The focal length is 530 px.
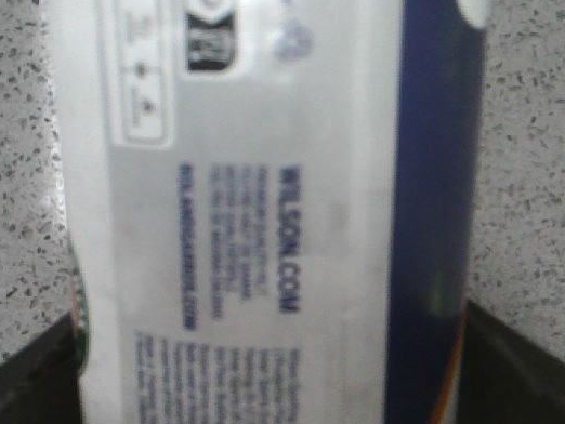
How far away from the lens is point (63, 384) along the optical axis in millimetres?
93

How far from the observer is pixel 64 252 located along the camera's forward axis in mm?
153

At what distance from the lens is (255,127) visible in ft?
0.21

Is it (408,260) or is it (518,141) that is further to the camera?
(518,141)

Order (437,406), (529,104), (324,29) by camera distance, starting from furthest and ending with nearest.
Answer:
(529,104) > (437,406) > (324,29)

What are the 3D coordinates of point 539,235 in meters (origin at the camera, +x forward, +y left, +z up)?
(0.176, -0.082, -0.007)

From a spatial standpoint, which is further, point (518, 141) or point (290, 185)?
point (518, 141)

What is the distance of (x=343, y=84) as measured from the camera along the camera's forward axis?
0.06m

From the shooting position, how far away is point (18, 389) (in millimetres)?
80

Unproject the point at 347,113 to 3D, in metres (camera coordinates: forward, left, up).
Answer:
(0.064, -0.008, 0.012)

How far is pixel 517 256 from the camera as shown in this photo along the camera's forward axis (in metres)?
0.18

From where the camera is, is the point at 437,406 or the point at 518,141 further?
the point at 518,141

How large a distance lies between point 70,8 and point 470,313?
0.281 feet

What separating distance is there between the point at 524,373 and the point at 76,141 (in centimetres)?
7.3

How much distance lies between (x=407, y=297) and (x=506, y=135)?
11.7cm

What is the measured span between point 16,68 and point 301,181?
0.12m

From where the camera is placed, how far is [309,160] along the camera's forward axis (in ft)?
0.21

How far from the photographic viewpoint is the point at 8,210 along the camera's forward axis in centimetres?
14.9

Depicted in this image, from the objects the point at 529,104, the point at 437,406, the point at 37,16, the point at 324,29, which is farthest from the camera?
the point at 529,104

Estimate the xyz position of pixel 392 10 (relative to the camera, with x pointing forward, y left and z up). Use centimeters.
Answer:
(6.3, -1.3, 2.4)

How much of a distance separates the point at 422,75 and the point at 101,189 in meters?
0.04

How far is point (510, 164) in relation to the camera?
173mm
